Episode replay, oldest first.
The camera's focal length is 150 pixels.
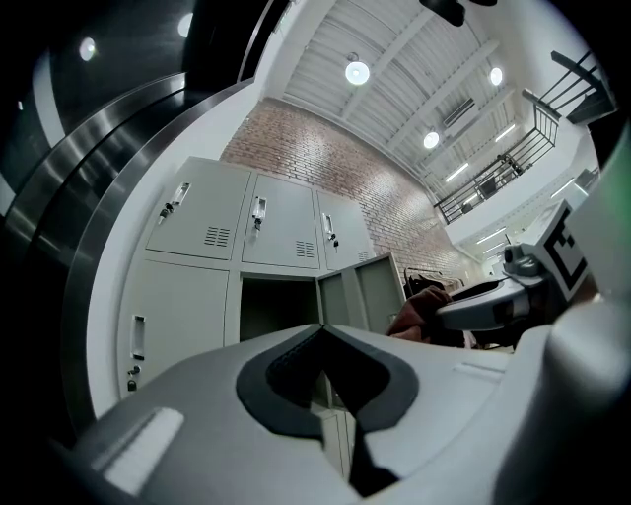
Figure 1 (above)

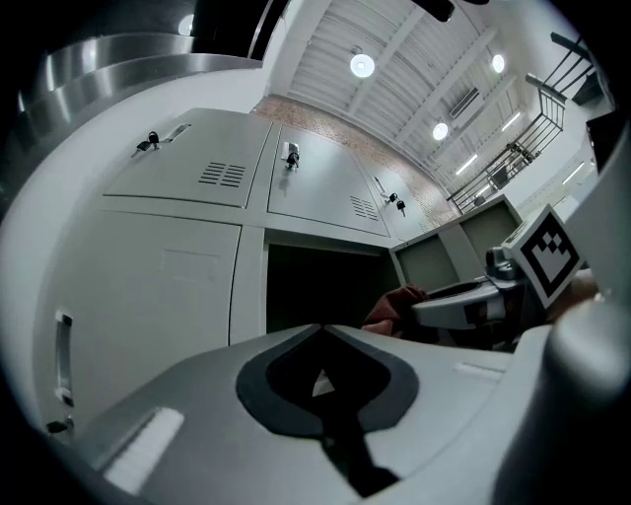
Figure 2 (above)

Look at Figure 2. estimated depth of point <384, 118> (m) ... 3.0
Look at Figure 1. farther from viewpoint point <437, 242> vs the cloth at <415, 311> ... point <437, 242>
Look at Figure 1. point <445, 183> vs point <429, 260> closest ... point <429, 260>
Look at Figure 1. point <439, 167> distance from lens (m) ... 3.9
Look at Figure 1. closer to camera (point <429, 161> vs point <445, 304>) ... point <445, 304>
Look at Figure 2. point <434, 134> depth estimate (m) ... 3.0
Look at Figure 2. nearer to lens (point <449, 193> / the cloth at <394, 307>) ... cloth at <394, 307>
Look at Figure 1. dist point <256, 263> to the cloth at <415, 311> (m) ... 0.4
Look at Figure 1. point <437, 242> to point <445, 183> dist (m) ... 3.6
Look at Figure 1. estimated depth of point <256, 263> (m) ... 0.4
